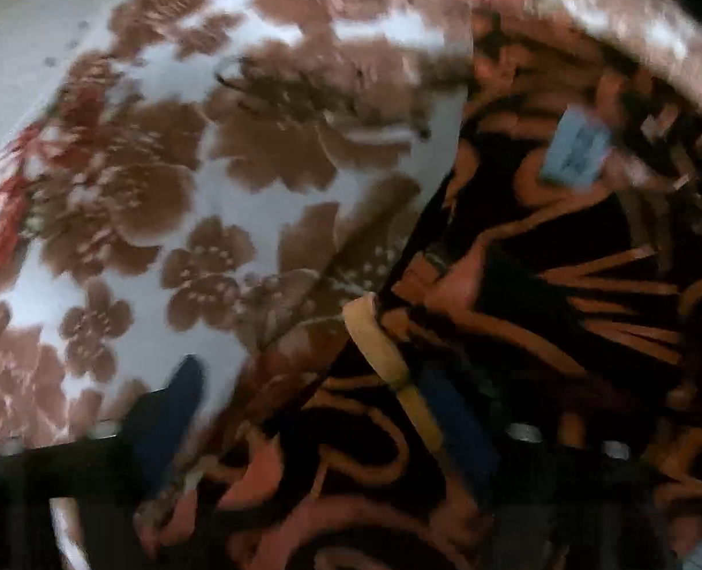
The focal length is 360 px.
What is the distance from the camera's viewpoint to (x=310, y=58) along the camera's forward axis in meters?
0.29

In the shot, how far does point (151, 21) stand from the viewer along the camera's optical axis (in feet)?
0.95

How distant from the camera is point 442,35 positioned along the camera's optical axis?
27.9 centimetres

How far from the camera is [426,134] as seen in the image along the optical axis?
0.792 ft

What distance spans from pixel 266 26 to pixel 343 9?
8.8cm

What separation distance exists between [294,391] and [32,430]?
26.6 cm

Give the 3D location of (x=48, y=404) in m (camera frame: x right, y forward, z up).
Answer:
(-0.258, 0.211, -0.109)

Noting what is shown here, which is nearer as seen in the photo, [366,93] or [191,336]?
[191,336]

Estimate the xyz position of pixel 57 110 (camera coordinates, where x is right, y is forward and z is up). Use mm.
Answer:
(-342, 272, 207)

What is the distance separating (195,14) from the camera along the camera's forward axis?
0.30m

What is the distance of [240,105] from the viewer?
277 mm

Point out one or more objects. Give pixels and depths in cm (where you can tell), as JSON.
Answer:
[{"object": "flowered bedcover", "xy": [170, 212], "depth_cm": 25.1}, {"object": "tan tag", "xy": [374, 337]}]

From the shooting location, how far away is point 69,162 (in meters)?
0.26

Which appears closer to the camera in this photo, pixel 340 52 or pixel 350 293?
pixel 350 293

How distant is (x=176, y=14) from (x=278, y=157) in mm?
275

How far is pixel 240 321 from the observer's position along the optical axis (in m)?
0.21

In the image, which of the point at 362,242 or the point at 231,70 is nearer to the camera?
the point at 362,242

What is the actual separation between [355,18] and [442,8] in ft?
0.33
